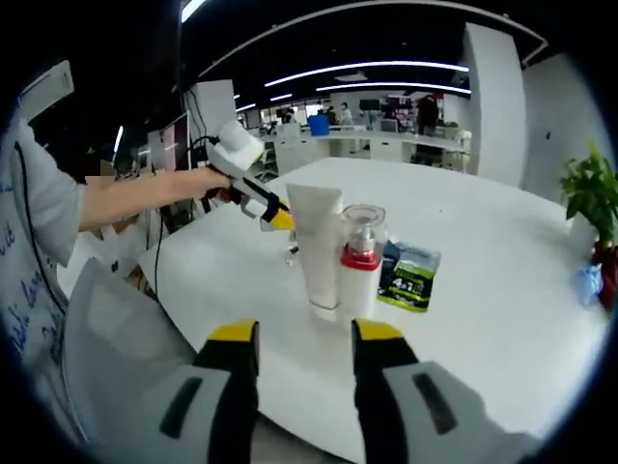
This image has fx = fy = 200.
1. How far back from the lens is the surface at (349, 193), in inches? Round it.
26
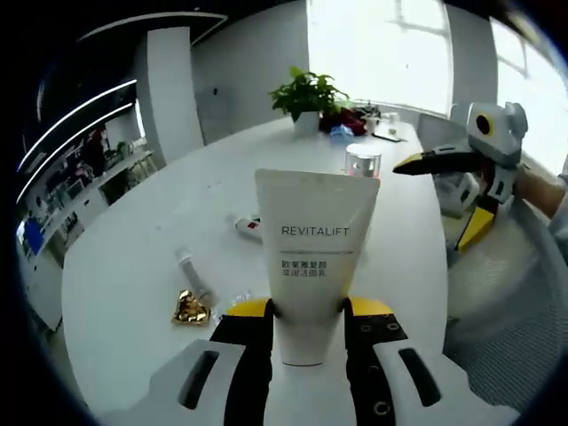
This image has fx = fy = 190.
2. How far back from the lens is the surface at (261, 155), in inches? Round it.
27
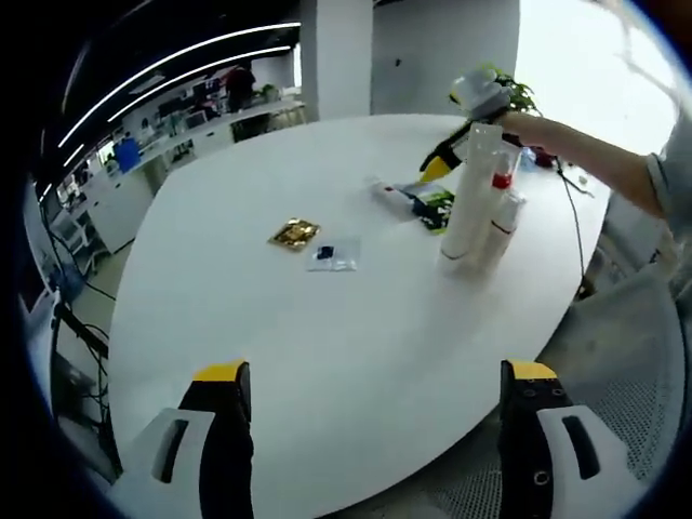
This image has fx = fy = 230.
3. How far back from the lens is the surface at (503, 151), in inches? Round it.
7
